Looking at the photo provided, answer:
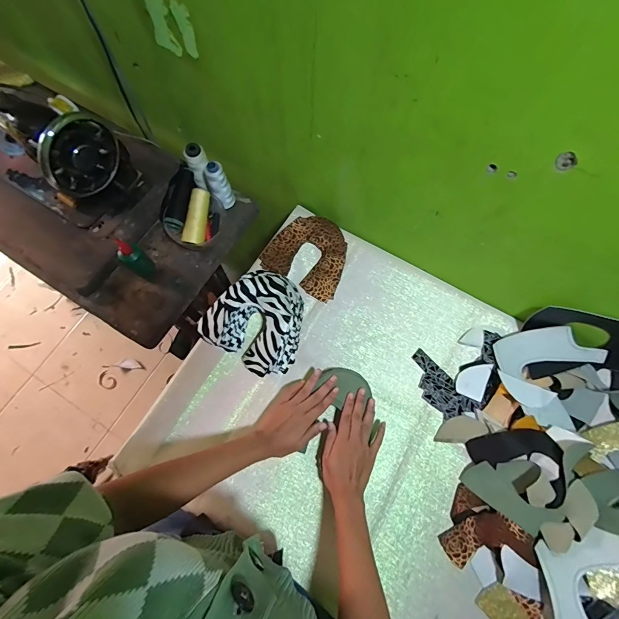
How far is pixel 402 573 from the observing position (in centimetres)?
53.6

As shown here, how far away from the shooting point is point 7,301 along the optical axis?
1.441 m

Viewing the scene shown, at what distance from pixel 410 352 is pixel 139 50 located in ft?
2.490

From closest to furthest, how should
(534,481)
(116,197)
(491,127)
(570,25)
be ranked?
(570,25), (491,127), (534,481), (116,197)

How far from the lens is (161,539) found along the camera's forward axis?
0.884ft

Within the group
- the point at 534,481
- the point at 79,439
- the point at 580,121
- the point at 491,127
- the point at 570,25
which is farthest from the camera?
the point at 79,439

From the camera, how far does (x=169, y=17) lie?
50.5 centimetres

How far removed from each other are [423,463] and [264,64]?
0.680m

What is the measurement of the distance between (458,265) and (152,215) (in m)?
0.638

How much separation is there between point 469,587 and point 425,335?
0.407 meters

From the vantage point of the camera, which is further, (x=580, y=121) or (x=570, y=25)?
(x=580, y=121)

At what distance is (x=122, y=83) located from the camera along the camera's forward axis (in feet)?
2.208

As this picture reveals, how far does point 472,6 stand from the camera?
31.1 cm

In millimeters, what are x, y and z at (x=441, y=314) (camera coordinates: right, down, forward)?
(261, 10, 671)

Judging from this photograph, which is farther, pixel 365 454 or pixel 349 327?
pixel 349 327

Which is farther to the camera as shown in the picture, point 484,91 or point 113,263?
point 113,263

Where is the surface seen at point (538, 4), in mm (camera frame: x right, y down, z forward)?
(201, -269, 298)

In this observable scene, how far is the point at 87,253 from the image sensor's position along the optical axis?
707 millimetres

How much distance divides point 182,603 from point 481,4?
0.538 m

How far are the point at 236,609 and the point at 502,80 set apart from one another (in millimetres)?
533

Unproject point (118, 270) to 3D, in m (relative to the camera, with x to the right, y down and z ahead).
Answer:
(-0.396, -0.081, 0.702)

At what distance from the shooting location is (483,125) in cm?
39.4

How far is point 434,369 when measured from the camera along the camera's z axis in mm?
637
